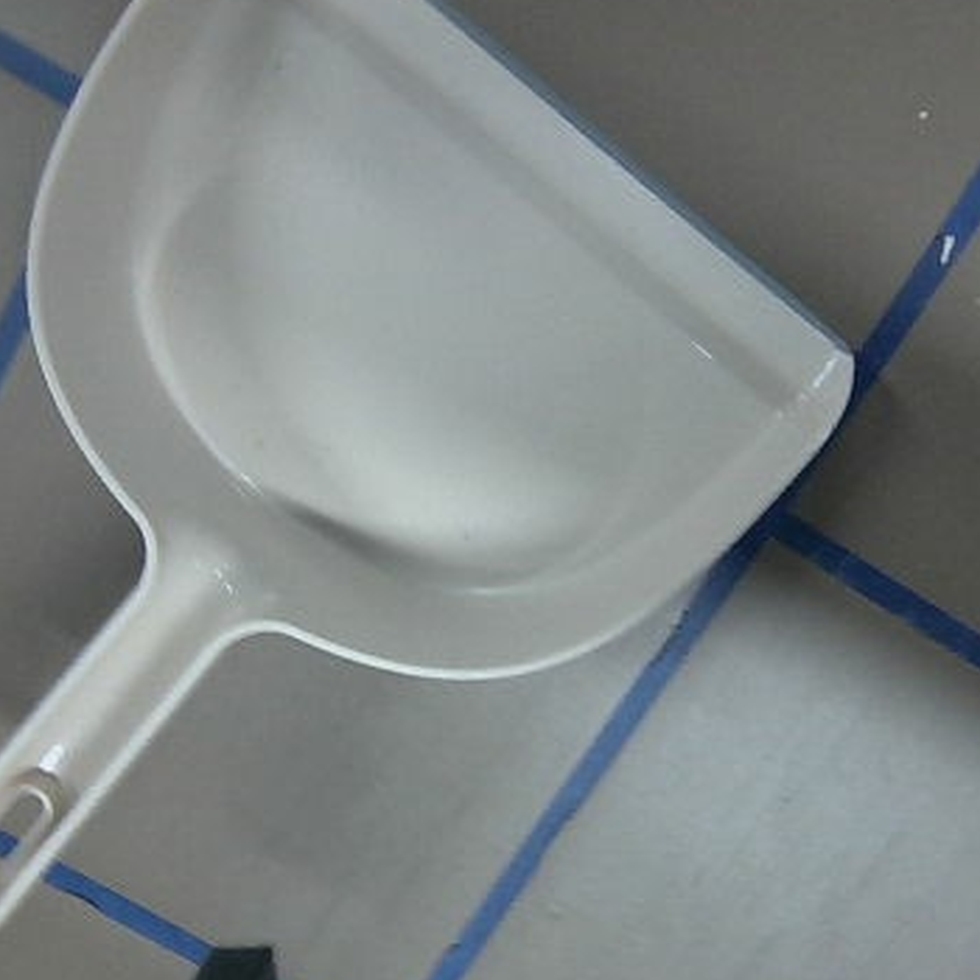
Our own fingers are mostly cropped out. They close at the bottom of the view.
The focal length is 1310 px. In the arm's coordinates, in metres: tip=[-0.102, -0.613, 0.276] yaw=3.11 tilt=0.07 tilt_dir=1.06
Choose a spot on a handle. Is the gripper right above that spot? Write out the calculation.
Handle: at (186, 631)
Where the gripper would land: (633, 546)
Error right in the image ≈ -0.132 m
Error up in the image ≈ -0.014 m
Image right, in the arm's axes = (cos(yaw), sin(yaw)) = (cos(3.11), sin(3.11)) = (-1.000, 0.032)
Image up, in the arm's axes = (-sin(yaw), cos(yaw)) = (-0.032, -1.000)
Move = error right · image right + error up · image up = -0.132 · (-1.000, 0.032) + (-0.014) · (-0.032, -1.000) = (0.132, 0.010) m
Target = tip + move = (-0.102, -0.613) + (0.132, 0.010) = (0.030, -0.603) m
Distance to move = √(0.132² + 0.010²) = 0.132 m
Lined up (within 0.02 m)? 0.132 ≥ 0.02, so no
